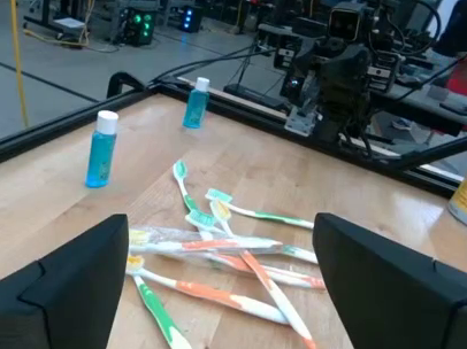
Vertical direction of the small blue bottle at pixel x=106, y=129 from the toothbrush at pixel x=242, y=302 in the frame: up
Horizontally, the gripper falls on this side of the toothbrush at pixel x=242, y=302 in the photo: left
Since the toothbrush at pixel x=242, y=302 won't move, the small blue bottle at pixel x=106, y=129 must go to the right in the image to meet it.
